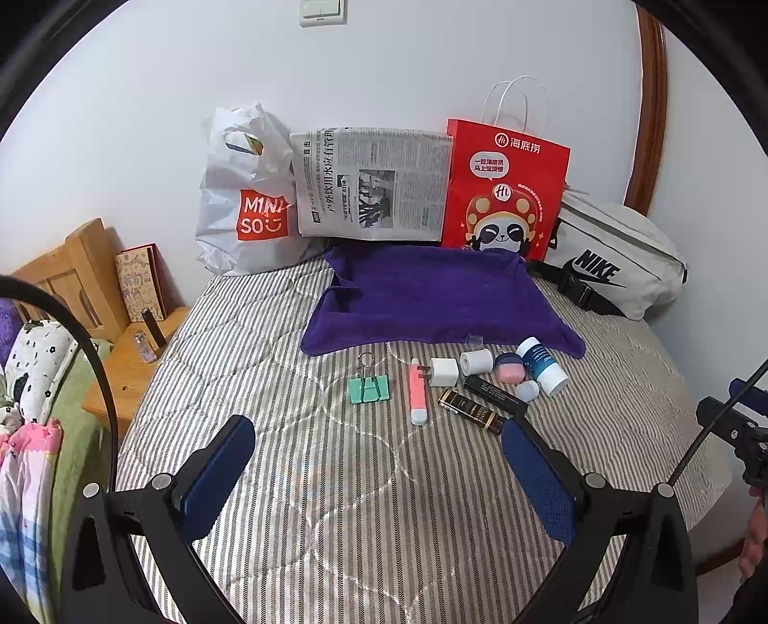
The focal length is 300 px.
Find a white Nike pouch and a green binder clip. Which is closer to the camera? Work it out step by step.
White Nike pouch: pixel (609, 258), depth ≈ 42.7 cm
Green binder clip: pixel (366, 389), depth ≈ 31.1 cm
Comparison: 31.1 < 42.7
Answer: green binder clip
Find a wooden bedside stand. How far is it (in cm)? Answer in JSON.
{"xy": [129, 376], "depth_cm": 51.0}
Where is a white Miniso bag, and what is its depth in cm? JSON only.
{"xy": [246, 222], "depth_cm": 41.5}
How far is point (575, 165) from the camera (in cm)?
48.6
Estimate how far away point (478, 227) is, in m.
0.50
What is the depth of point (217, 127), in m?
0.30
